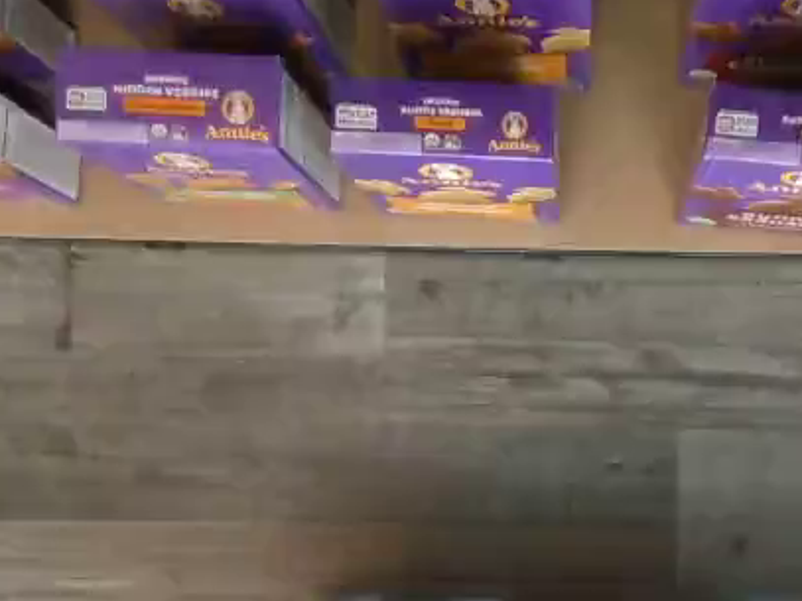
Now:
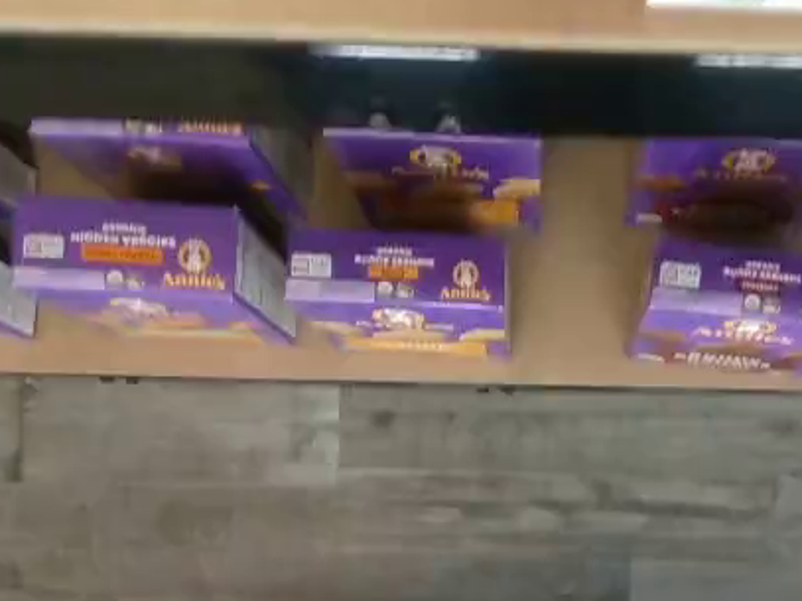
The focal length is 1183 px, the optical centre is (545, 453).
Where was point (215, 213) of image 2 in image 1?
[258, 62]
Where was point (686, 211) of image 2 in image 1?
[742, 65]
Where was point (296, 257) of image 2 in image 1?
[341, 108]
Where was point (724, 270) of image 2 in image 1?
[782, 119]
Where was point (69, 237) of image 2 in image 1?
[112, 89]
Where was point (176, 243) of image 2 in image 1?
[219, 94]
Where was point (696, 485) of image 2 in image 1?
[746, 354]
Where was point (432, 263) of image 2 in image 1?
[480, 113]
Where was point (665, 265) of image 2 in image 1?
[721, 114]
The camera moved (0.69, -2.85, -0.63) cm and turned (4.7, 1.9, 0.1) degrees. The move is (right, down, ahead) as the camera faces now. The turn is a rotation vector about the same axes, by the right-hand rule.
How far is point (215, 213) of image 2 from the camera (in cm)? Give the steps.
Same point in image 1: (258, 62)
Lens distortion: small
Corrected for the turn = (258, 62) rotated by (-4.7, -1.9, -0.1) degrees = (223, 165)
Shift in y = 165 - 213 = -48 px
Pixels from centre = 165 - 453 = -288 px
Depth = (focal length * move down - pixels from centre * move ahead) / shift = (1183 * (-2.85) - (-288) * (-0.63)) / (-48) = (-3371.55 - 181.44) / (-48) = -3552.99 / (-48) = 74.0 cm
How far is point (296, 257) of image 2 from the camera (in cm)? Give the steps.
Same point in image 1: (341, 108)
Lens distortion: small
Corrected for the turn = (341, 108) rotated by (-4.7, -1.9, -0.1) degrees = (304, 210)
Shift in y = 210 - 257 = -47 px
Pixels from centre = 210 - 453 = -243 px
Depth = (focal length * move down - pixels from centre * move ahead) / shift = (1183 * (-2.85) - (-243) * (-0.63)) / (-47) = (-3371.55 - 153.09) / (-47) = -3524.64 / (-47) = 75.0 cm
